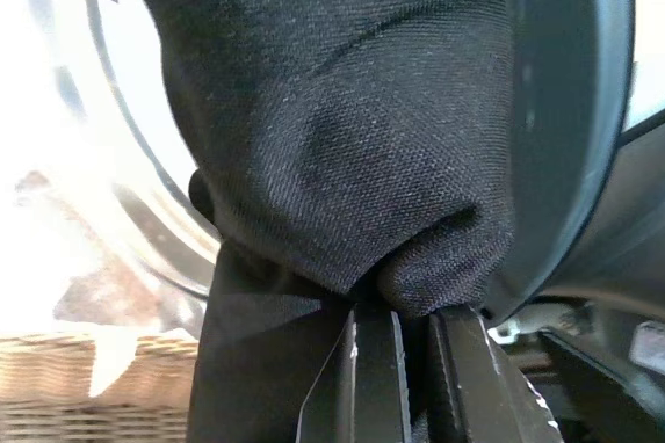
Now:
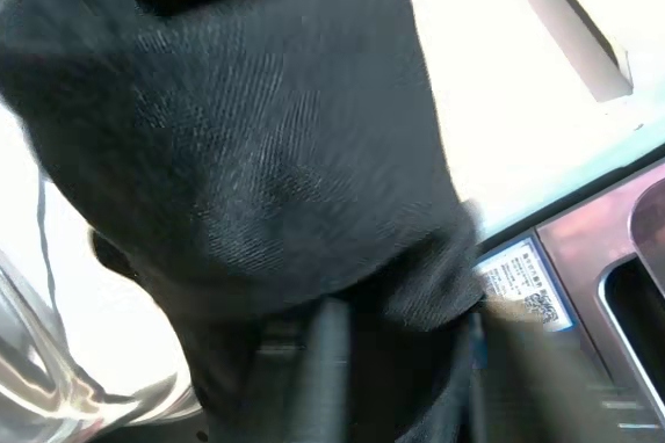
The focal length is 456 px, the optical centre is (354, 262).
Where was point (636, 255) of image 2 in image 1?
out of view
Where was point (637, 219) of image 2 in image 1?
out of view
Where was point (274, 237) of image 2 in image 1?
moved
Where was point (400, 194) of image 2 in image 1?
moved
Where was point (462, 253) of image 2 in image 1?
moved
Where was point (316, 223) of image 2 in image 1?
moved
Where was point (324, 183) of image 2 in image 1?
moved
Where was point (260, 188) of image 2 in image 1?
moved
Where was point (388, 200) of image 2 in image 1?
moved
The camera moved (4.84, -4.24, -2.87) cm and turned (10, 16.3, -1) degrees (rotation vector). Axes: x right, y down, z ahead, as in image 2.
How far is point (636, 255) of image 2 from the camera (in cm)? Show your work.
Match in image 1: out of view, so can't triangulate
Depth by eye: about 22.7 cm
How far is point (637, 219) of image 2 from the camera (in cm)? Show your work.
Match in image 1: out of view, so can't triangulate
Depth by eye: about 23.0 cm
